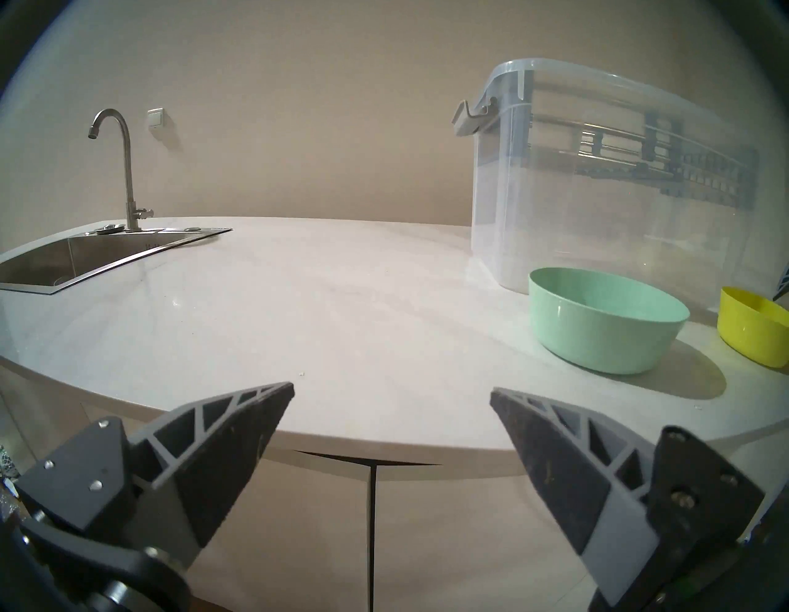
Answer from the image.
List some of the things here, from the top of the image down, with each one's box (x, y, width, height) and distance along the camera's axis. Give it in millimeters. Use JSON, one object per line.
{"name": "clear plastic storage box", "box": [453, 59, 305, 249], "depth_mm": 275}
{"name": "metal faucet", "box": [88, 108, 66, 123], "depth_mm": 632}
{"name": "mint green bowl", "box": [529, 267, 161, 107], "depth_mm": 167}

